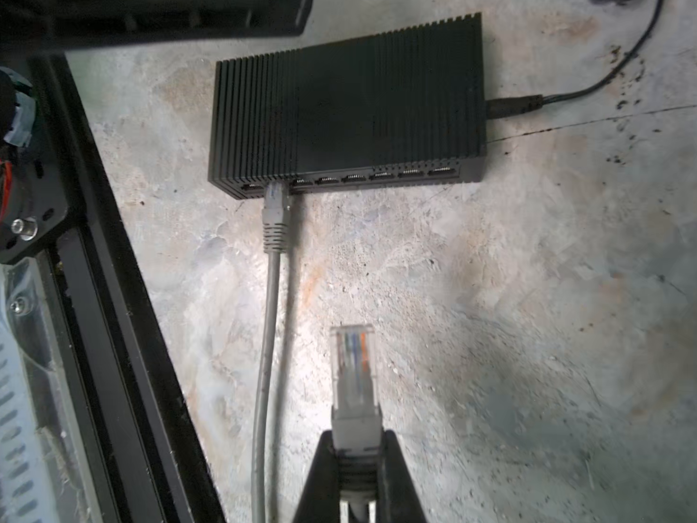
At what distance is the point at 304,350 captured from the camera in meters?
0.17

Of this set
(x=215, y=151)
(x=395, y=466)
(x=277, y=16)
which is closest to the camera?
(x=395, y=466)

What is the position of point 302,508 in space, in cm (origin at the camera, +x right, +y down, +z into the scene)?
(-0.9, 4.7, 6.6)

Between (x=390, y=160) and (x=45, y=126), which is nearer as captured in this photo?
(x=390, y=160)

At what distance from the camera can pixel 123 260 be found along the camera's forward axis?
0.22 meters

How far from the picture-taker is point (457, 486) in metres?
0.14

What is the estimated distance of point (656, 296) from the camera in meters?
0.14

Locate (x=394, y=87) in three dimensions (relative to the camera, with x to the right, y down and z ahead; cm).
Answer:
(2.2, -7.7, 15.1)

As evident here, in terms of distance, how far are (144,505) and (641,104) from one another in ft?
1.07

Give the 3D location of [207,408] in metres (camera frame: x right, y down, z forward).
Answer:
(-0.080, 0.079, 0.185)

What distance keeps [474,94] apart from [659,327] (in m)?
0.12

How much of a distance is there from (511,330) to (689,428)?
7.5 cm

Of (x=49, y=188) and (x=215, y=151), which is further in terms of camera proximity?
(x=49, y=188)

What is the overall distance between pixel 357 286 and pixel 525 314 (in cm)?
8.2

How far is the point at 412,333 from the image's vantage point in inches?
6.29

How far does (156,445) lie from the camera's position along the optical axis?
0.19 m

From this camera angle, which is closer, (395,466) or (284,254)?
(395,466)

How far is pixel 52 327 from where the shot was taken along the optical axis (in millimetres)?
219

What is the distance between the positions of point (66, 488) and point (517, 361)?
0.27 meters

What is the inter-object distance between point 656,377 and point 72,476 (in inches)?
12.38

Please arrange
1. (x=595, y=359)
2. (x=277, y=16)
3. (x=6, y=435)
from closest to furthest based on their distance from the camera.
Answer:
(x=277, y=16) < (x=595, y=359) < (x=6, y=435)

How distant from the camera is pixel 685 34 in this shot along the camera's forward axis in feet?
0.48

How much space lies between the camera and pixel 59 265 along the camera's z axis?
0.23 meters
